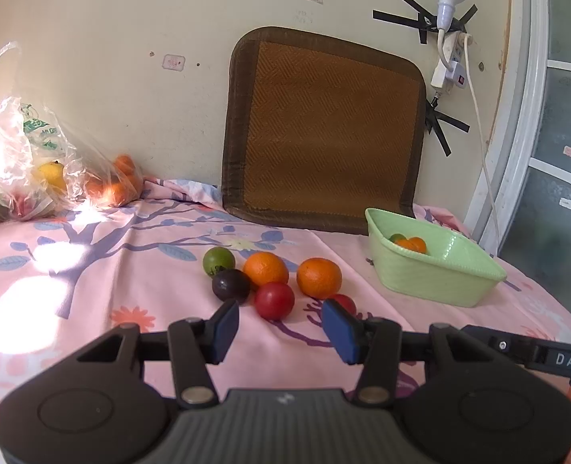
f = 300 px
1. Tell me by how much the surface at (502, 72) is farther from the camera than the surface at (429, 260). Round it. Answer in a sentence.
How much farther the surface at (502, 72) is than the surface at (429, 260) from the camera: 0.29 m.
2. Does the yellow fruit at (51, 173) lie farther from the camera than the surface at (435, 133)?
no
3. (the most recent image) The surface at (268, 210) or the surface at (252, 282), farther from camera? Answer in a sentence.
Of the surface at (268, 210) and the surface at (252, 282), the more distant from the viewpoint is the surface at (268, 210).
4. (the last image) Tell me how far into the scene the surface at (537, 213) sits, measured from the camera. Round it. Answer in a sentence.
The surface at (537, 213) appears at a camera distance of 0.51 m.
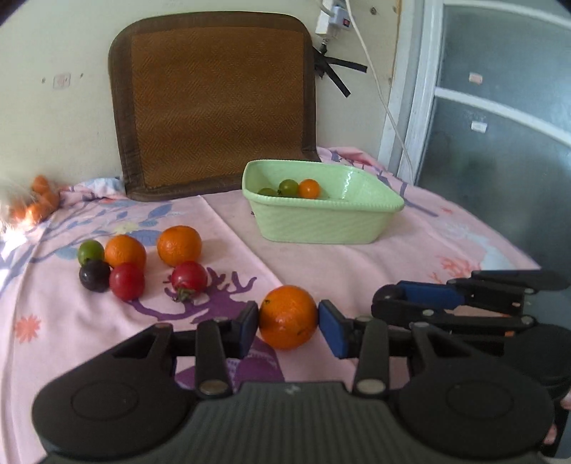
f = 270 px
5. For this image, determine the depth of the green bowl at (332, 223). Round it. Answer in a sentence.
Along the camera's viewing axis, the green bowl at (332, 223) is 0.26 m out.
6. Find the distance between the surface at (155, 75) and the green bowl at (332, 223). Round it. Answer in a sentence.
The actual distance between the surface at (155, 75) and the green bowl at (332, 223) is close to 0.37 m.
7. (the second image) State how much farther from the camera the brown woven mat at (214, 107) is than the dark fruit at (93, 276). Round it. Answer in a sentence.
The depth of the brown woven mat at (214, 107) exceeds that of the dark fruit at (93, 276) by 0.24 m.
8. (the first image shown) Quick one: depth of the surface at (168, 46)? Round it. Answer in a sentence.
The camera's distance to the surface at (168, 46) comes out to 0.37 m.
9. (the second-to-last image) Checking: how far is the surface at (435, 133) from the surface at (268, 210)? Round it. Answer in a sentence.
In the real scene, the surface at (435, 133) and the surface at (268, 210) are separated by 0.41 m, point to point.
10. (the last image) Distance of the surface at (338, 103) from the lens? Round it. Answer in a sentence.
The surface at (338, 103) has a depth from the camera of 0.54 m.
